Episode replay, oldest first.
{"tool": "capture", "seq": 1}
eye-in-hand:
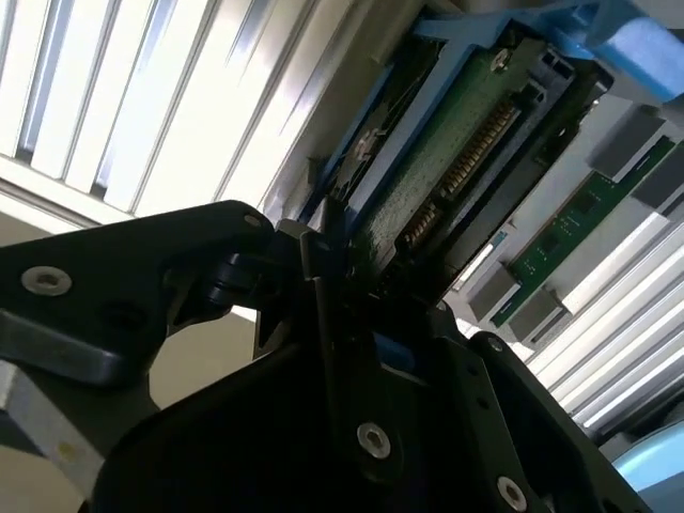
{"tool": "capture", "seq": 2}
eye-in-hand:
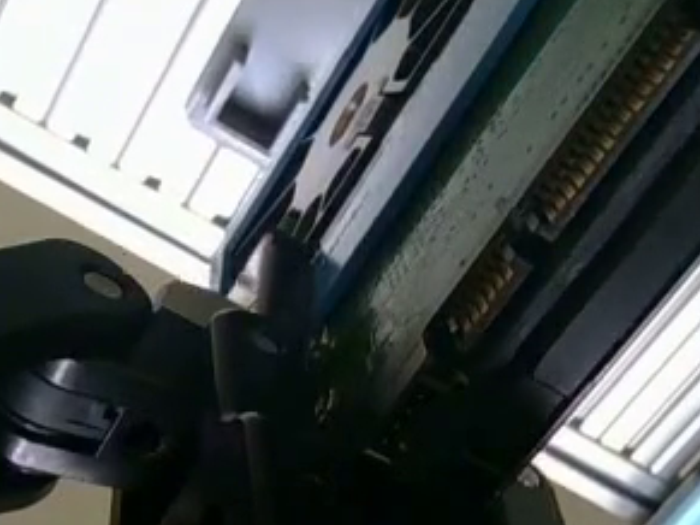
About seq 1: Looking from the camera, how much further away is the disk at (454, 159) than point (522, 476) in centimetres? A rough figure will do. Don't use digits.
four centimetres
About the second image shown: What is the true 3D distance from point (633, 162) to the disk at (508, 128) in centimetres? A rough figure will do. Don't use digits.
two centimetres
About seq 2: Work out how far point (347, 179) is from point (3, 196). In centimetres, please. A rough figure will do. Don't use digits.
one hundred twenty-seven centimetres
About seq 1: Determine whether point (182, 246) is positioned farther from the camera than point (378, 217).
nope
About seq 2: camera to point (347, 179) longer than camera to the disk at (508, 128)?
yep
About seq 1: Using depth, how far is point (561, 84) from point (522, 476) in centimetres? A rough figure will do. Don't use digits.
eight centimetres
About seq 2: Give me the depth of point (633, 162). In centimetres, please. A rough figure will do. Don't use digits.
ten centimetres
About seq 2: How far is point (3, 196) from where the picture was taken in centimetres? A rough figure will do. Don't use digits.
one hundred thirty-three centimetres
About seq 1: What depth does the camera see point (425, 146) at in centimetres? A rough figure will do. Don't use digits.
twelve centimetres
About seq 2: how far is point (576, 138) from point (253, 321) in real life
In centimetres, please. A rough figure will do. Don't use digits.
five centimetres
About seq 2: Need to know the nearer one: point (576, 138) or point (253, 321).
point (576, 138)
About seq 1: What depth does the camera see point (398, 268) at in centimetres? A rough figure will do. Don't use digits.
twelve centimetres
